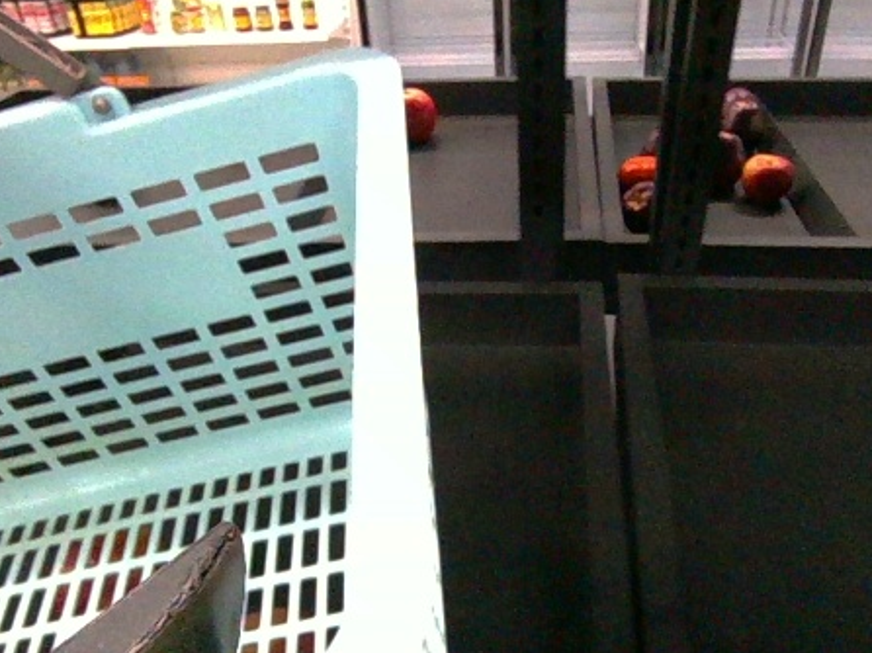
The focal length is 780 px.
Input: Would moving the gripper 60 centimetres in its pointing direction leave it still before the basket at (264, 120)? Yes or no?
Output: No.
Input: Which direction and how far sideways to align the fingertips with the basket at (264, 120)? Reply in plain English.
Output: Measured sideways from the fingers, the position of the basket at (264, 120) is 10.7 centimetres left.
